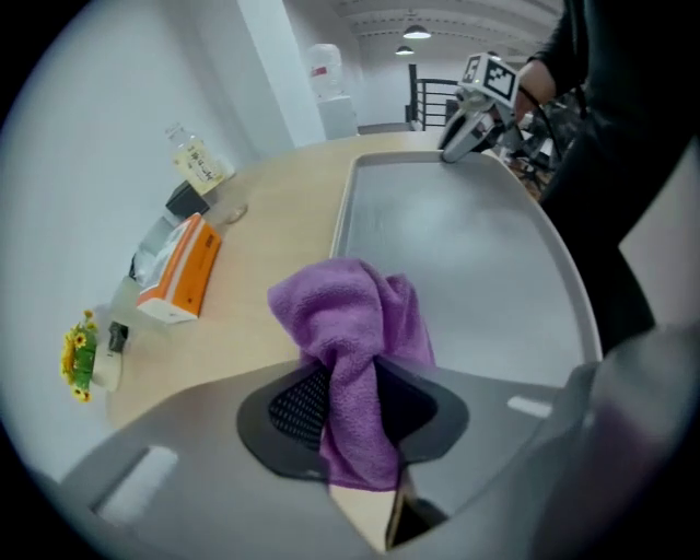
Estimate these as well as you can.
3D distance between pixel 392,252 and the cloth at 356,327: 9 centimeters
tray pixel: 461,236
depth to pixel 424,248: 16 centimeters
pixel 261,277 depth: 20 centimeters
